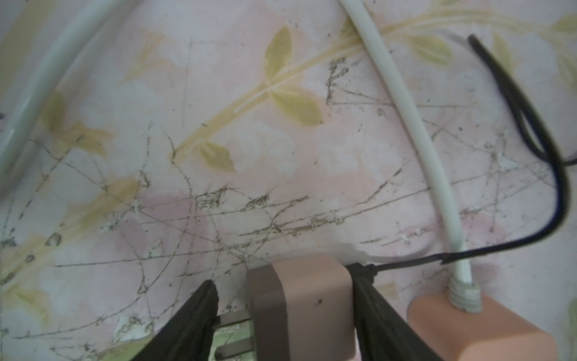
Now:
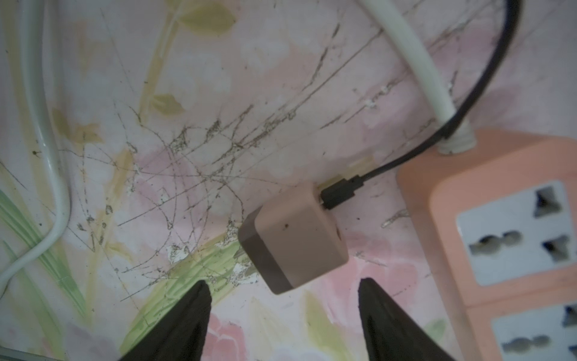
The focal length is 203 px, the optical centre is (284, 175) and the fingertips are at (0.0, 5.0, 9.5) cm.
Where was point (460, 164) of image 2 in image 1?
[476, 328]
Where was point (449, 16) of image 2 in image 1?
[470, 201]
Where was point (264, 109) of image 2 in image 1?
[317, 205]
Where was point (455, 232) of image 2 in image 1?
out of view
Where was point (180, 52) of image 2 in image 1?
[257, 119]
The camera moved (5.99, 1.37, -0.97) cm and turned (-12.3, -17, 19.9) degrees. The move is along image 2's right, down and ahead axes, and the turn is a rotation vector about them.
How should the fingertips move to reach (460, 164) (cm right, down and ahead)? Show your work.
Same point in image 1: (476, 328)
Lens distortion: small
Without the rotation = (476, 328) rotated by (12.3, 17, -19.9) degrees = (656, 216)
Shift in x = 656 - 460 = 196 px
Pixels from centre = 656 - 284 = 372 px
Depth = (focal length * move right - pixels from centre * move ahead) / shift = (203 * 5.99 - 372 * (-0.97)) / 196 = (1215.97 - (-360.84)) / 196 = 1576.81 / 196 = 8.0 cm
Right of the camera = (x - centre x) * depth / focal length = (460 - 284) * 8.0 / 203 = 6.9 cm
Down from the camera = (y - centre y) * depth / focal length = (164 - 175) * 8.0 / 203 = -0.4 cm
Offset = (right, down, depth) - fingertips = (6.9, -0.4, 8.0) - (0.0, 5.0, 9.5) = (6.9, -5.4, -1.5) cm
Would the fingertips close on that exact spot? no
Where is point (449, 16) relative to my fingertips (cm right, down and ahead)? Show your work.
Same point in image 1: (470, 201)
Lens distortion: small
Without the rotation = (470, 201) rotated by (12.3, 17, -19.9) degrees = (627, 47)
Shift in x = 627 - 449 = 178 px
Pixels from centre = 627 - 284 = 343 px
Depth = (focal length * move right - pixels from centre * move ahead) / shift = (203 * 5.99 - 343 * (-0.97)) / 178 = (1215.97 - (-332.71)) / 178 = 1548.68 / 178 = 8.7 cm
Right of the camera ≈ 7.1 cm
Down from the camera ≈ -6.4 cm
Offset = (right, down, depth) - fingertips = (7.1, -6.4, 8.7) - (0.0, 5.0, 9.5) = (7.1, -11.4, -0.8) cm
Would the fingertips close on that exact spot? no
